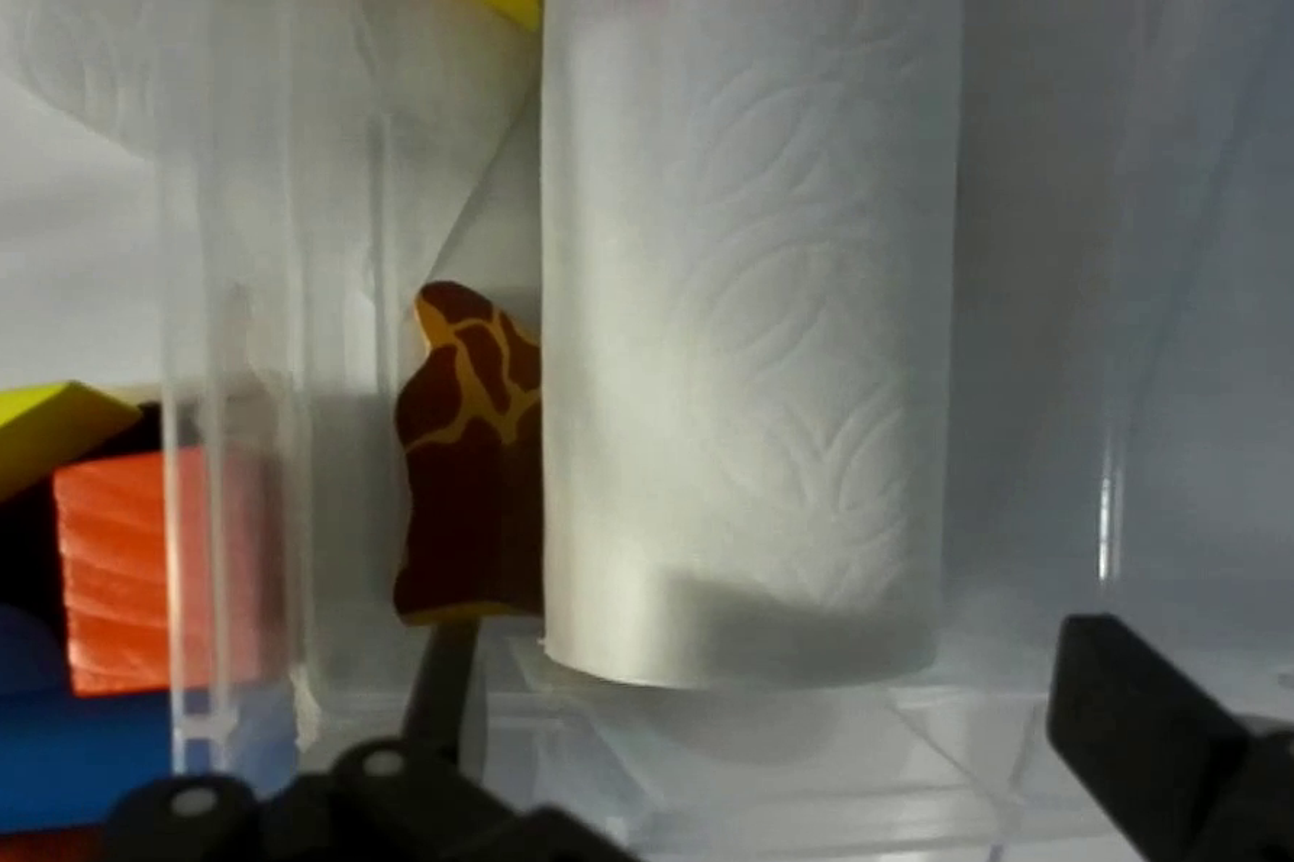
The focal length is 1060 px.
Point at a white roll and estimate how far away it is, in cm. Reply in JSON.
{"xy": [748, 125], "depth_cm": 18.1}
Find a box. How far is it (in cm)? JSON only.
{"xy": [1173, 139], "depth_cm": 29.2}
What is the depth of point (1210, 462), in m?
0.300
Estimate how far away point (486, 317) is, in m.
0.252
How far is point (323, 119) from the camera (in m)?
0.255
